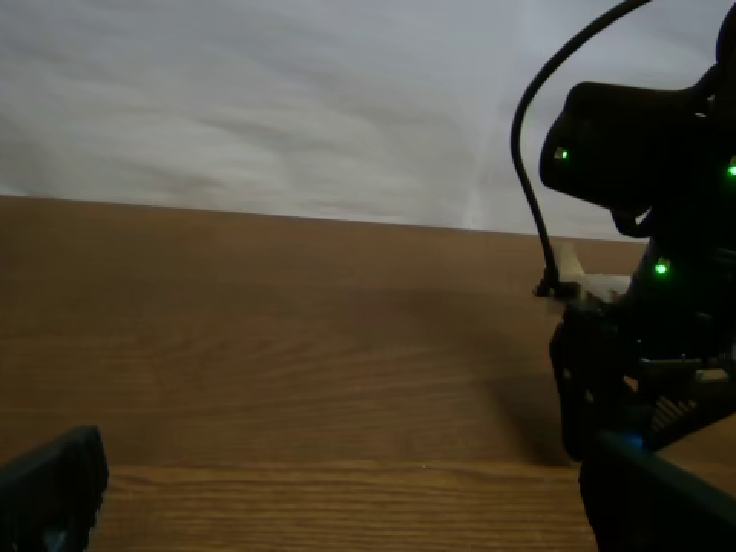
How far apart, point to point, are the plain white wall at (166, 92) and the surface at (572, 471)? Around 53.3 centimeters, point to point.
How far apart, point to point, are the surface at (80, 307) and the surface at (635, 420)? Around 41.2 centimeters, point to point.
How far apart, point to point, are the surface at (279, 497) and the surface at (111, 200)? Around 46.3 centimeters, point to point.
